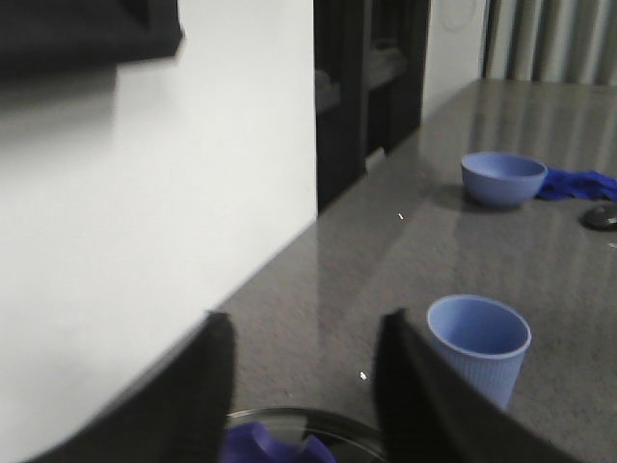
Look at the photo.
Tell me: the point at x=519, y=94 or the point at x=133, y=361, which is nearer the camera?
The point at x=133, y=361
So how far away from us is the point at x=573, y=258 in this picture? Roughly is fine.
0.69 metres
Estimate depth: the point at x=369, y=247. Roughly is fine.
0.72 metres
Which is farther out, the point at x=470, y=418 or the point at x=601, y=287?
The point at x=601, y=287
